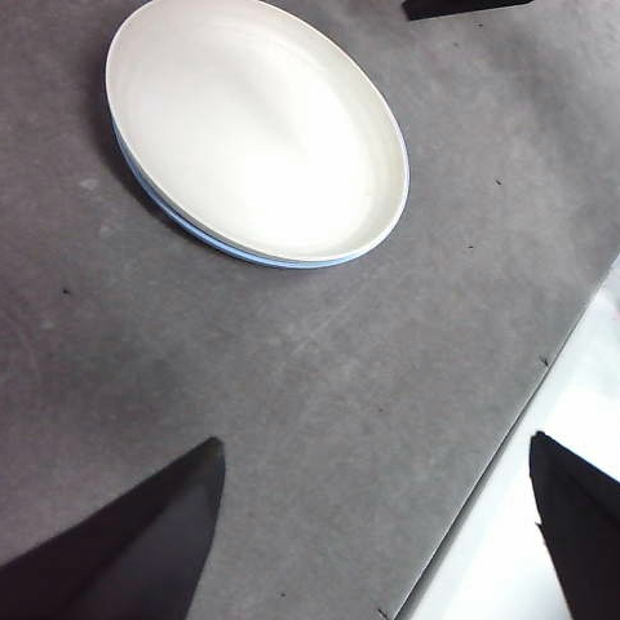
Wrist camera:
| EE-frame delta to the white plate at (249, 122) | left 3.6 inches, up 2.0 inches, forward 12.7 inches |
